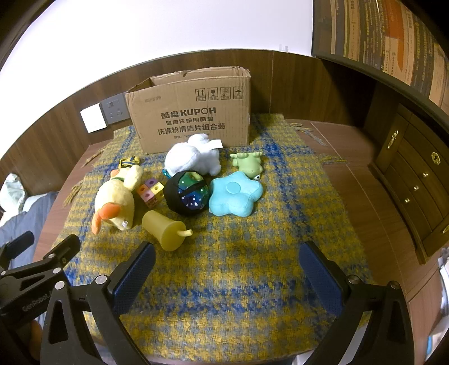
Suppose the yellow plush duck gets packed so it sits right over the black sparkly ball. In the photo, does the yellow plush duck move left or right? Format: JSON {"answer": "right"}
After a 90-degree counterclockwise rotation of the image, is the white plush positioned above or below the yellow plush duck? Format: JSON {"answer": "above"}
